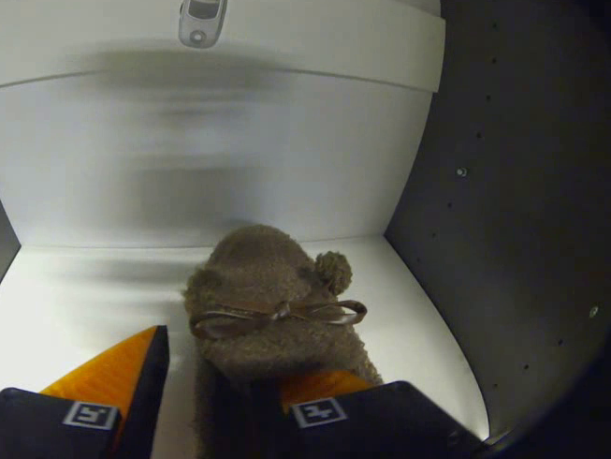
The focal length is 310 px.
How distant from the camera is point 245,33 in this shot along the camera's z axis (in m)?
0.14

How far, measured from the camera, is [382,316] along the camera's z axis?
0.22 meters

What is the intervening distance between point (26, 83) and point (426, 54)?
27.6 centimetres

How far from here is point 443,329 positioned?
221 millimetres

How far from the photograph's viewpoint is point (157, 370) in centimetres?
9.6

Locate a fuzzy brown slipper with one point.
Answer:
(269,293)

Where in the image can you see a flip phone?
[203, 13]

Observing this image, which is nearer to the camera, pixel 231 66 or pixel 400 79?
pixel 231 66

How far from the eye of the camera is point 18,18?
72 mm

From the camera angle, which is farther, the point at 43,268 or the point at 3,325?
the point at 43,268

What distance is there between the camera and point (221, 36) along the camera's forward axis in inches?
5.34

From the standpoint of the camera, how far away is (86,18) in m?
0.10

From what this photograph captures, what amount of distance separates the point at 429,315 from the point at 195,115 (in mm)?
242

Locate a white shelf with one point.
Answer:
(50, 40)

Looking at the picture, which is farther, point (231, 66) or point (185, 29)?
point (231, 66)

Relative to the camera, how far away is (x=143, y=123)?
15.6cm

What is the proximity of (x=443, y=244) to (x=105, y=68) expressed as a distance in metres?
0.27

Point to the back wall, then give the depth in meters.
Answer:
(201, 160), 0.188 meters

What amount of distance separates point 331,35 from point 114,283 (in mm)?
247

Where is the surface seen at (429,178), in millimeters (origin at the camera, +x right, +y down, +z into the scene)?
(105, -44, 238)

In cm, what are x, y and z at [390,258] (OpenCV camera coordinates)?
(8.1, 3.1, 28.0)
